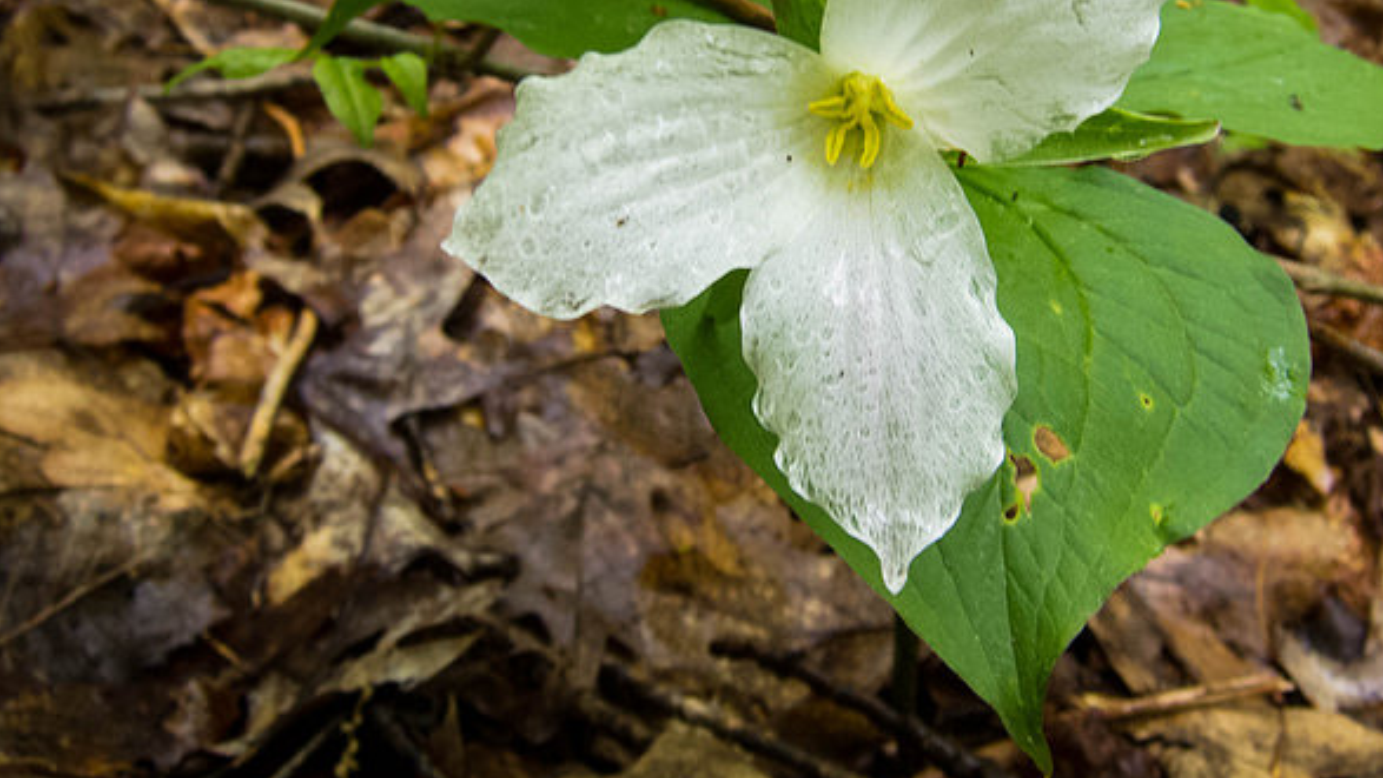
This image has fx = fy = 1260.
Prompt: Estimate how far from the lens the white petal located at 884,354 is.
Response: 17 cm

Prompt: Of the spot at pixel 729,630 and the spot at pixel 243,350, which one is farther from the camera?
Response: the spot at pixel 243,350

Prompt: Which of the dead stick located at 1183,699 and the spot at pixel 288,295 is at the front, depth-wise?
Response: the dead stick located at 1183,699

